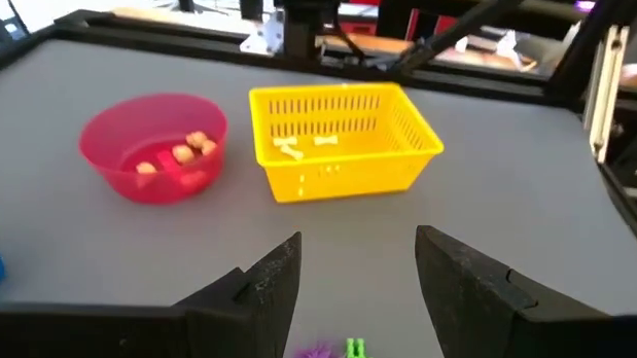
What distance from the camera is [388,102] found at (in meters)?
0.351

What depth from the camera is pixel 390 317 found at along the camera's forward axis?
0.225 m

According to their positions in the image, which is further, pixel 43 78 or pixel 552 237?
pixel 43 78

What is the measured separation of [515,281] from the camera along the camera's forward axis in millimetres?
67

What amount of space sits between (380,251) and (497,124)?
0.834 feet

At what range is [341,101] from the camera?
34.3cm

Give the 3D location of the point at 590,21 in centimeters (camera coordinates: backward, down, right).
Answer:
(-38.0, -18.1, 31.2)

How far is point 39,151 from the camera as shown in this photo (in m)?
0.321

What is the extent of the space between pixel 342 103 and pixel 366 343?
0.226 m

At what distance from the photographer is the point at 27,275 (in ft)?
0.755

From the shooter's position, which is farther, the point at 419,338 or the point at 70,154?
the point at 70,154

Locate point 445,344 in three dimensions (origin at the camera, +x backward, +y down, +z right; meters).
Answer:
(-0.084, 0.042, 0.032)

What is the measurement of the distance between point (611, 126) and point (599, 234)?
24.8 cm

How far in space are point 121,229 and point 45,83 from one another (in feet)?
0.905

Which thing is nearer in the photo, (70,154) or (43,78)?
(70,154)

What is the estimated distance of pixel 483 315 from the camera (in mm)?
67

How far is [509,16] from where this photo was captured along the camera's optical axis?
25.77 inches

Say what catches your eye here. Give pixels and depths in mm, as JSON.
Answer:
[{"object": "yellow tray", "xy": [343, 140], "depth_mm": 361}]
